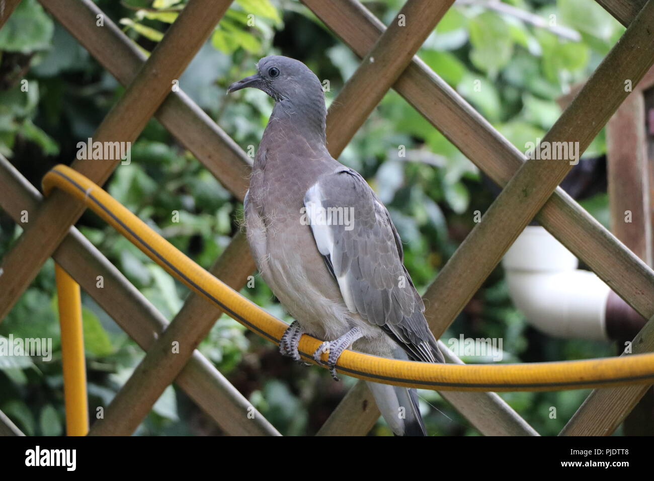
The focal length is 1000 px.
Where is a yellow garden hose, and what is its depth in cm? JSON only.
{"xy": [72, 354], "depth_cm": 83.3}
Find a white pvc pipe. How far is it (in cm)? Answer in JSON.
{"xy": [555, 287], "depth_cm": 106.3}
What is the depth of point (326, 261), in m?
0.722
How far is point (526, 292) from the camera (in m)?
1.104
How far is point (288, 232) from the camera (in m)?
0.710
